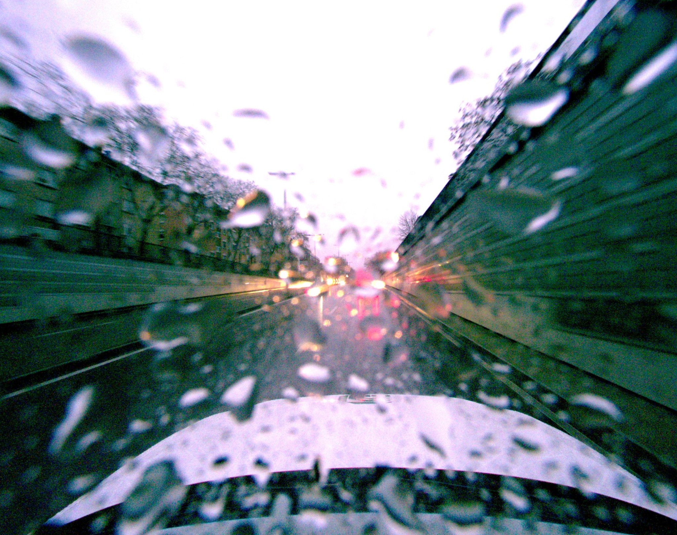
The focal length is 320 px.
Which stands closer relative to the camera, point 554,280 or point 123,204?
point 554,280

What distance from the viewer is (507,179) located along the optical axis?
5.99m

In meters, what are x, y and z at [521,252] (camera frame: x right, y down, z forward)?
(3.34, -0.27, 5.60)

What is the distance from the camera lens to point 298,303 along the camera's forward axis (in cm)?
3684

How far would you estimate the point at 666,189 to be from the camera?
277 cm

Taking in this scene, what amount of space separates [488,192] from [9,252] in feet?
57.7

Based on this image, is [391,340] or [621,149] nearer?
[621,149]

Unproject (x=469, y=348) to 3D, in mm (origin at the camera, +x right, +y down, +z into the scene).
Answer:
(2613, 1587, 6123)

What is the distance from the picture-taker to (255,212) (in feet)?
169

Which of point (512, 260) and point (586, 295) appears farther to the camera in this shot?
point (512, 260)

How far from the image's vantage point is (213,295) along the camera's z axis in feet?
100

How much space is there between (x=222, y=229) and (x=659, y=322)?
220 feet

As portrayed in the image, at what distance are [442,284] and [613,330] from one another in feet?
26.8

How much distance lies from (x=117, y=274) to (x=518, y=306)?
812 inches

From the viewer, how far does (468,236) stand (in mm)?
8304

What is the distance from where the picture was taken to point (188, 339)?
828 centimetres

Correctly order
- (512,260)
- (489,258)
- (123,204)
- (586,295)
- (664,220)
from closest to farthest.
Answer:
(664,220) → (586,295) → (512,260) → (489,258) → (123,204)

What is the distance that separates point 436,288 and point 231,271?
2609cm

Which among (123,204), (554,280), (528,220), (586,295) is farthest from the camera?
(123,204)

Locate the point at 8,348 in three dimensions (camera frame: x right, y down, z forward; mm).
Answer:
(-12615, 3070, 13191)

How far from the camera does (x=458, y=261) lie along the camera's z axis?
9.31 metres

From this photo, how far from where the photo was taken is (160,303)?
894 inches

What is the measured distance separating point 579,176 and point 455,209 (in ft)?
18.3
